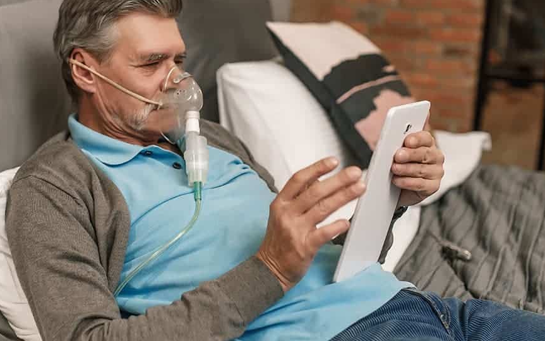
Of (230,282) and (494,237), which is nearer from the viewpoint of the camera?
(230,282)

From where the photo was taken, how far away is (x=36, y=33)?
4.58 feet

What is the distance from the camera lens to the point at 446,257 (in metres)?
1.66

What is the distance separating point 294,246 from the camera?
100 cm

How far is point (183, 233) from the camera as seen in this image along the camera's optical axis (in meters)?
1.13

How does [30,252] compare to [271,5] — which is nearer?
[30,252]

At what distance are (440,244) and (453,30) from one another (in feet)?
6.69

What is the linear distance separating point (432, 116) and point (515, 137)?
521 millimetres

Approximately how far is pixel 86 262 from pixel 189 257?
177mm

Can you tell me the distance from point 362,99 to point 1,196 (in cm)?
106

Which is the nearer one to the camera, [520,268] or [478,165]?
[520,268]

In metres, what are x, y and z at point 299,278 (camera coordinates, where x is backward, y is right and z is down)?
(-1.04, 0.04, 0.15)

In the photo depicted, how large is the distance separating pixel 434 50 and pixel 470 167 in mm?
1495

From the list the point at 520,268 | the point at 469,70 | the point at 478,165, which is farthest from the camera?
the point at 469,70

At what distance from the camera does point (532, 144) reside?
12.4 feet

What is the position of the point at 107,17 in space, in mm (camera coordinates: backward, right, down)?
(-1241, -283, -261)

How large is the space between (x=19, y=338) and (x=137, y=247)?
0.27 m

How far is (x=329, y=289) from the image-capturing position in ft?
3.65

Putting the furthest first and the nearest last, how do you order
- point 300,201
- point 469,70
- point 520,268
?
point 469,70 > point 520,268 > point 300,201

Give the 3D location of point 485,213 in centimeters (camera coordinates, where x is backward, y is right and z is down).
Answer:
(-193, 56, 11)

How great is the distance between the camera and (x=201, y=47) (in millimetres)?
1817

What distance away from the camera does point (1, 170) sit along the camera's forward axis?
1270 millimetres

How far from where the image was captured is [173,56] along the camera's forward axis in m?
1.30
